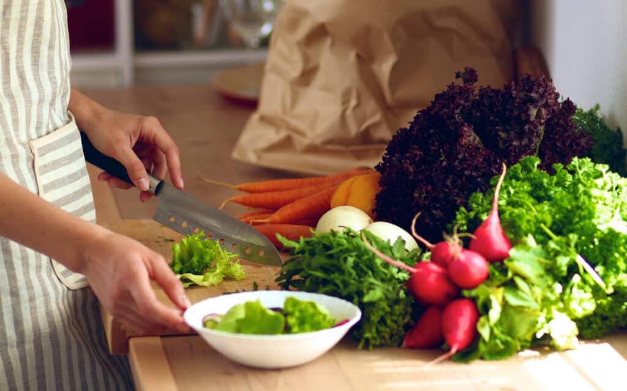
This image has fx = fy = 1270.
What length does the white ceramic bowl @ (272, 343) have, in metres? About 0.153 metres.
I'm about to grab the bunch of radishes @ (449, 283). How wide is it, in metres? About 0.118 metres.
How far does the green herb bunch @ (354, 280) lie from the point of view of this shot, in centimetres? About 120.4 centimetres.
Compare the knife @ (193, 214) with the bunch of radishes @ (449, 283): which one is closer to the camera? The bunch of radishes.
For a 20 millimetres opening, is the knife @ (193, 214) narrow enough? No.
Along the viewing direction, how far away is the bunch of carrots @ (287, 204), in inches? About 61.5 inches.
